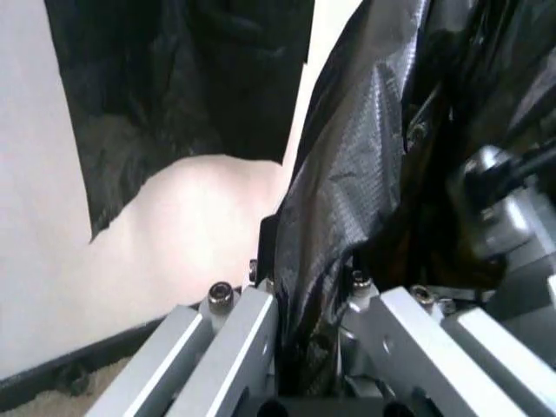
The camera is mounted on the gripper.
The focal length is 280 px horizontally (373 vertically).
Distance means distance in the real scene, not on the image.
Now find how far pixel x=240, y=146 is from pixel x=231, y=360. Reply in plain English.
From pixel x=231, y=360 to pixel x=240, y=146 it is 372 millimetres.
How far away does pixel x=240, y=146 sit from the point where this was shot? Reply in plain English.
Relative to the camera, pixel x=240, y=146 sits at a depth of 423 millimetres.
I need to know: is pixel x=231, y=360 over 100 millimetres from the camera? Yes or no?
No.
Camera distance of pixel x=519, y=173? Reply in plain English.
Relative to the camera, pixel x=519, y=173 sits at a depth of 139 millimetres.
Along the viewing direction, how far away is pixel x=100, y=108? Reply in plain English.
Pixel x=100, y=108 is at a depth of 240 millimetres.
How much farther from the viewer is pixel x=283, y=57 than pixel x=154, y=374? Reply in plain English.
The difference in camera distance, pixel x=283, y=57 minus pixel x=154, y=374, is 304 millimetres.
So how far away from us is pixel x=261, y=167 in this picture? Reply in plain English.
Pixel x=261, y=167 appears at a camera distance of 489 millimetres.
